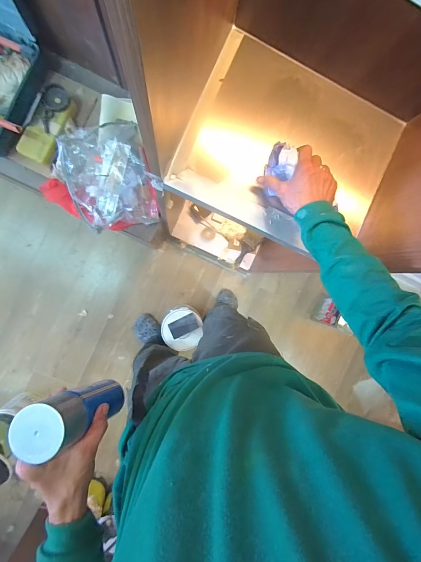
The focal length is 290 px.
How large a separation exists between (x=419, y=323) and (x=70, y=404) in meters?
0.43

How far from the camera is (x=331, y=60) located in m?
0.56

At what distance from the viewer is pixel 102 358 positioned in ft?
4.63

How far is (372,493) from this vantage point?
19.8cm

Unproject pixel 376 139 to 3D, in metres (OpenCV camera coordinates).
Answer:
(0.340, -0.290, 0.591)

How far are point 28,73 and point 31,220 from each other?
662 mm

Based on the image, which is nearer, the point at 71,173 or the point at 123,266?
the point at 71,173

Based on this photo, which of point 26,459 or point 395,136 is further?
point 395,136

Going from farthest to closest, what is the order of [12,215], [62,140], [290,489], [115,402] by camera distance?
[12,215] → [62,140] → [115,402] → [290,489]

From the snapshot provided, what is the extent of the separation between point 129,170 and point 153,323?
28.85 inches

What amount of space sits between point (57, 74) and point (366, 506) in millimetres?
1274

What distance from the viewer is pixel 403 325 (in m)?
0.34

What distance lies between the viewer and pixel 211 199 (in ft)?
1.87

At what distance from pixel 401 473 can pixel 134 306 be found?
1.32 meters

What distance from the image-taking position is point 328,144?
593 millimetres

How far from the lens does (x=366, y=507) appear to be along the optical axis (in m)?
0.19

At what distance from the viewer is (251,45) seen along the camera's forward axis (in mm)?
554

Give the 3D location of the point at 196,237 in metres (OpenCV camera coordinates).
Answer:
(-0.067, -0.201, 1.342)

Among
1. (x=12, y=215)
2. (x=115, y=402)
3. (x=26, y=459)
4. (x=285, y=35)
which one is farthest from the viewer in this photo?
(x=12, y=215)

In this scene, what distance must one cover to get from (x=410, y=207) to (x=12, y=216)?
1534mm

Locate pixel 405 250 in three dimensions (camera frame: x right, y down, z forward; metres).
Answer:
(0.306, -0.048, 0.452)

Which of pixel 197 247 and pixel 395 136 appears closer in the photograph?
pixel 395 136

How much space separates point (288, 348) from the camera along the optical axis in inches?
60.65
